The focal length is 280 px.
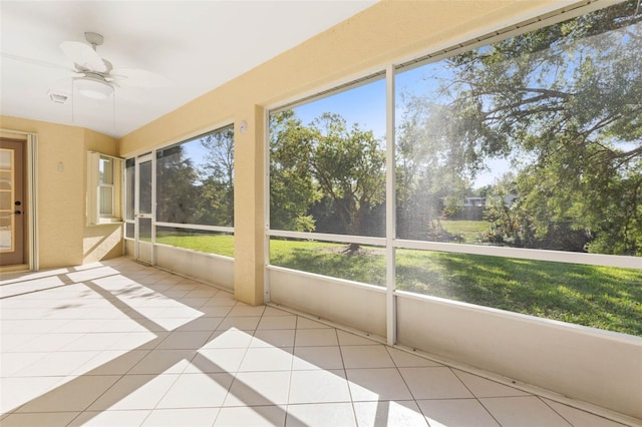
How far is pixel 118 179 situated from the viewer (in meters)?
5.99

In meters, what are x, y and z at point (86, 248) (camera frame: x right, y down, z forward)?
(-4.46, 0.66, 5.38)

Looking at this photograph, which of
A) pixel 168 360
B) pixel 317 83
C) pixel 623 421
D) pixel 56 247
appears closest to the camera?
pixel 623 421

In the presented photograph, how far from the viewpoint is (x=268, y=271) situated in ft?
10.7

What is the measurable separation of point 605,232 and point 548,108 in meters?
0.78

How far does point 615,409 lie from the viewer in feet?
4.96

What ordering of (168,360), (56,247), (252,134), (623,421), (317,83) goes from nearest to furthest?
(623,421) → (168,360) → (317,83) → (252,134) → (56,247)

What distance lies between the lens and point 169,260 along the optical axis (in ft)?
16.1

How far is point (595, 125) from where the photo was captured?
1.59m

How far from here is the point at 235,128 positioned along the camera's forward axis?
3.41m

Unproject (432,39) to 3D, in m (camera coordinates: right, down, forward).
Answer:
(0.79, -1.22, 1.99)

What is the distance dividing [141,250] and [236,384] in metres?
4.92

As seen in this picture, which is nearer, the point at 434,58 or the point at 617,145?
the point at 617,145

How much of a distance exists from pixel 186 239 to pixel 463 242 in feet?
13.4

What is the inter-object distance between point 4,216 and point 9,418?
16.0 feet

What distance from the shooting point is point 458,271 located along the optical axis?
2.06 m

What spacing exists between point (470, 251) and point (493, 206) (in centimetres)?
33

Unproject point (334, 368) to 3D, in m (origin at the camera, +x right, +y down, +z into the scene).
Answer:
(0.09, 1.08, 1.96)

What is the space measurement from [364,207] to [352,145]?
24.0 inches

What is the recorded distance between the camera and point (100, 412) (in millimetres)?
1550

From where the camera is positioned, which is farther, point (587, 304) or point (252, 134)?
point (252, 134)

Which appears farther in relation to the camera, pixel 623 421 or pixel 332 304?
pixel 332 304

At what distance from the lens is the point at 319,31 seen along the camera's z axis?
247 cm
